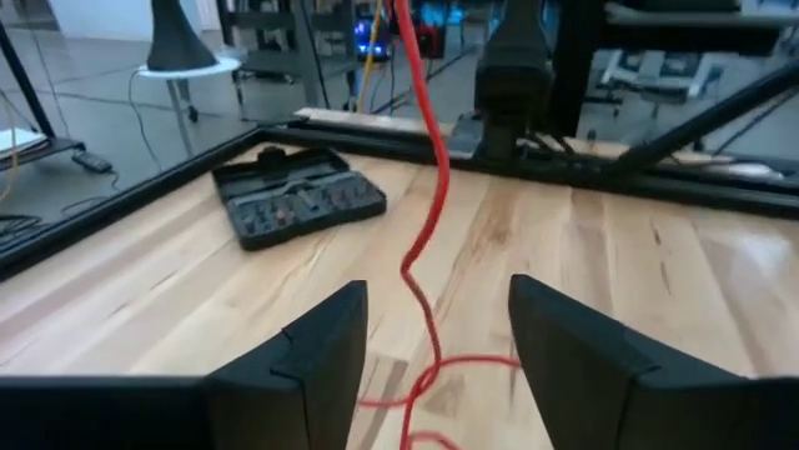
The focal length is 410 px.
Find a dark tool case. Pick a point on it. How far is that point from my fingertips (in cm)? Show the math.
Where the fingertips would meet: at (440, 299), depth ≈ 11.0 cm
Dark tool case: at (292, 194), depth ≈ 44.5 cm
Forward = object depth - fingertip depth = 44.5 - 11.0 = 33.5 cm
Right of the fingertips ≈ -13.1 cm
Down from the fingertips ≈ -5.7 cm
Straight-line distance = sqrt(forward^2 + right^2 + down^2) = sqrt(33.5^2 + (-13.1)^2 + (-5.7)^2) = 36.4 cm
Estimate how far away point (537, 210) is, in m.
0.454
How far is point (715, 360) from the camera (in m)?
0.279
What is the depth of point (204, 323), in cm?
30.9
